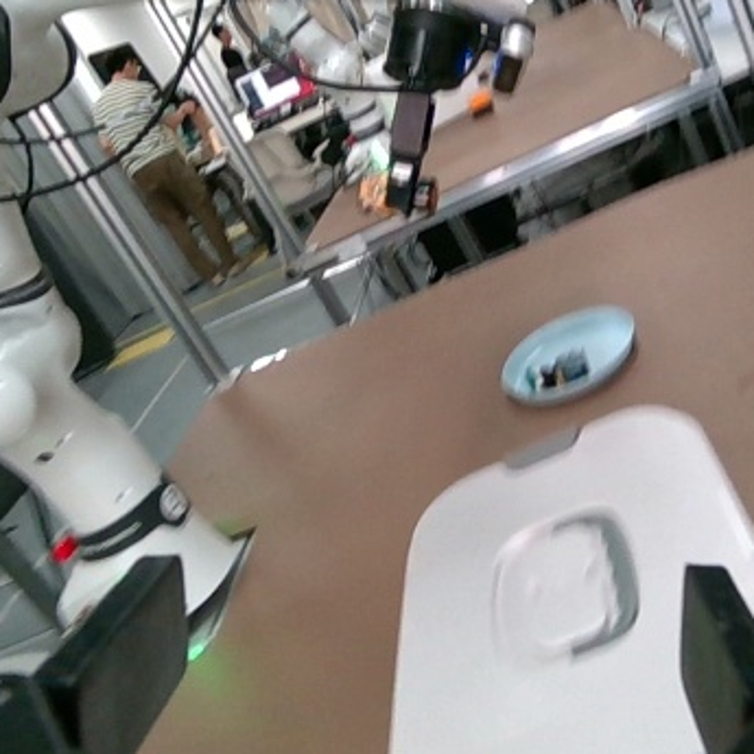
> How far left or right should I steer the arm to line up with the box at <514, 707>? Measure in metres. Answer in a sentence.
Lining my fingers up with the box at <514, 707> takes a sideways move of 0.022 metres right.
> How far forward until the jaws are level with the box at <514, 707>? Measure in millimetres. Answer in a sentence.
The gripper's remaining advance to be level with the box at <514, 707> is 258 millimetres.
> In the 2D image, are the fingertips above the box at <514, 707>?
Yes.
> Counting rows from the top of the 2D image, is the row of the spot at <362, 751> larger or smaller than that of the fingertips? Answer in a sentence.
The row number is larger for the spot at <362, 751>.
